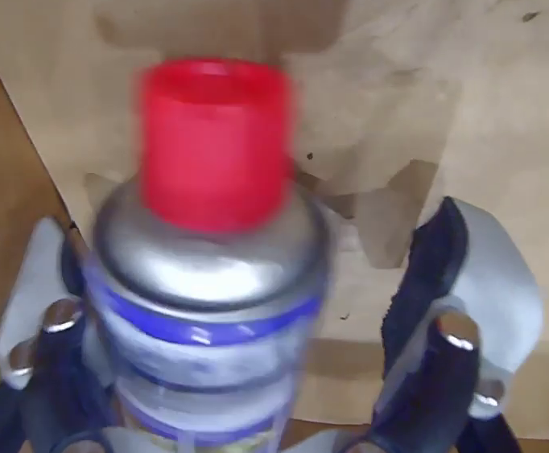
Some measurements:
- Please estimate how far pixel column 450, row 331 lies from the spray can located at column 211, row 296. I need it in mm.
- 48 millimeters
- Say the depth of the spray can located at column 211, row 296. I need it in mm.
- 75 millimeters
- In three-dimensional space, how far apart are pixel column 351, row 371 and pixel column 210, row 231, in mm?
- 128 millimeters
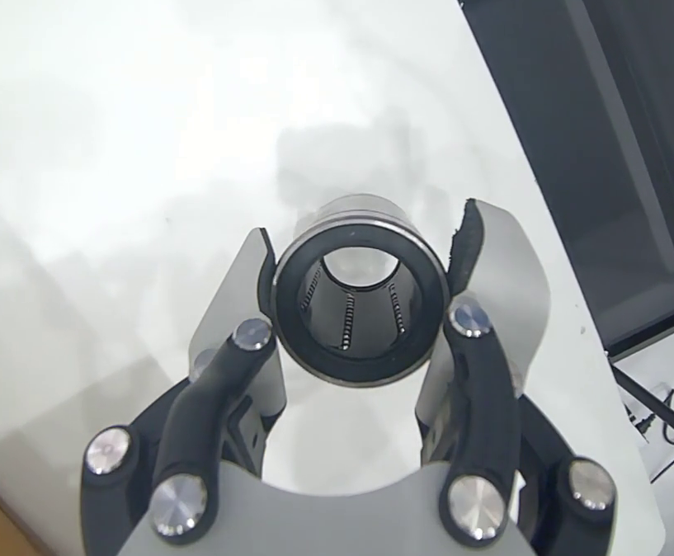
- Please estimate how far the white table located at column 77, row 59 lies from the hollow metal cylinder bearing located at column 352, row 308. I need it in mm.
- 161 millimeters
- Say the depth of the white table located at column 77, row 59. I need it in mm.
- 161 millimeters
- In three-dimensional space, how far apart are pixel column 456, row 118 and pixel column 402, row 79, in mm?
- 31 millimeters
